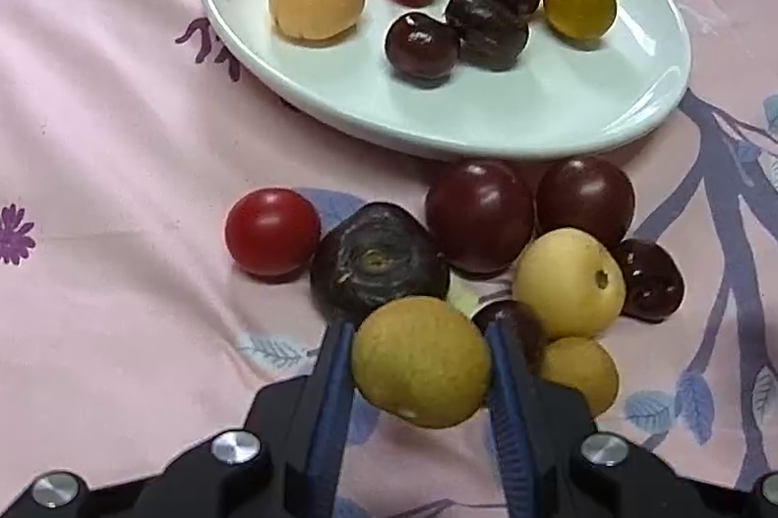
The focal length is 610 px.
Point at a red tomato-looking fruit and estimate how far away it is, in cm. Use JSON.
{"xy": [272, 231], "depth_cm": 19.3}
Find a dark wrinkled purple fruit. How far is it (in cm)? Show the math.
Location: (377, 258)
Endpoints: (311, 280), (432, 242)
Size in pixels = sqrt((432 - 311)**2 + (280 - 242)**2) = 127 px
Real size ~ 4.2 cm
Distance = focal length * real size / size in pixels = 610 * 4.2 / 127 = 20.2 cm
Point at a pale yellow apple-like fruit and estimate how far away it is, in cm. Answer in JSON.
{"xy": [566, 282], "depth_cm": 19.0}
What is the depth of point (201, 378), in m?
0.178
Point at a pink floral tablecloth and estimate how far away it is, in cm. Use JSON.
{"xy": [43, 106], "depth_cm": 23.7}
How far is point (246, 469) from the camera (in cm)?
7.5
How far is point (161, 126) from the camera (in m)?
0.243
